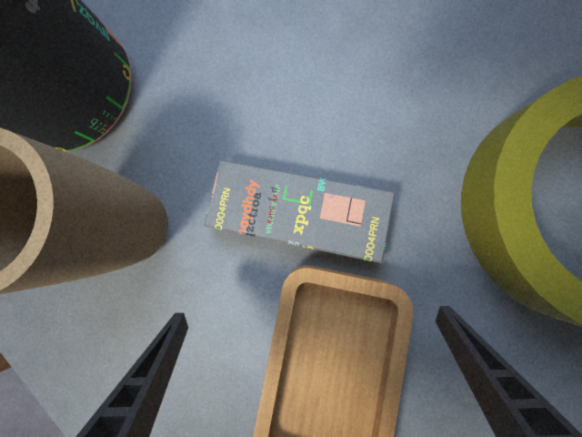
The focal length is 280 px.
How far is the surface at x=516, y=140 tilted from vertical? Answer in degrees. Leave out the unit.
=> 90
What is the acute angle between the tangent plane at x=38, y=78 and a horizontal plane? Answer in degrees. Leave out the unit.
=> 90
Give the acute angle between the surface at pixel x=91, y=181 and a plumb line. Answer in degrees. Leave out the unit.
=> 1
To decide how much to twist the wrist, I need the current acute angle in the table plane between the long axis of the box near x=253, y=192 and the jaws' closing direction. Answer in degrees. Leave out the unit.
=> 13
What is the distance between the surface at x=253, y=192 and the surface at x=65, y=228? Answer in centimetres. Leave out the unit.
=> 6.9
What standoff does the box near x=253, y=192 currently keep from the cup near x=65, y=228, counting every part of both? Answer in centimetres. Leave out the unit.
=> 2.1
